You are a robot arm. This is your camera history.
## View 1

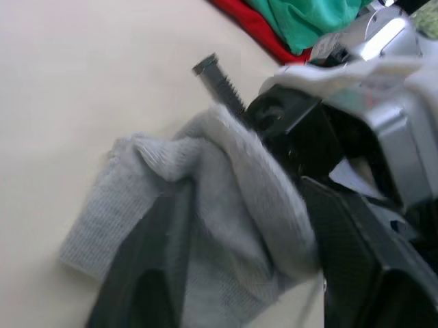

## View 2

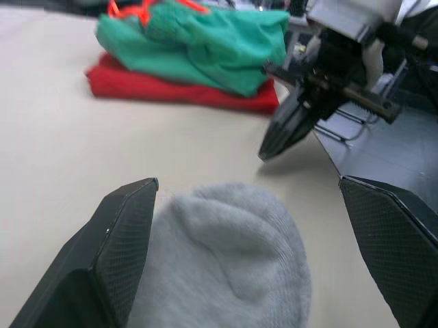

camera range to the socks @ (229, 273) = 0.104 meters.
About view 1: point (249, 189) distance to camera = 0.084 meters.
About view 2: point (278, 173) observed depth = 0.226 meters.
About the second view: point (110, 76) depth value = 0.292 meters.
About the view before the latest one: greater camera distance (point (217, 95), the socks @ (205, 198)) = Point (217, 95).
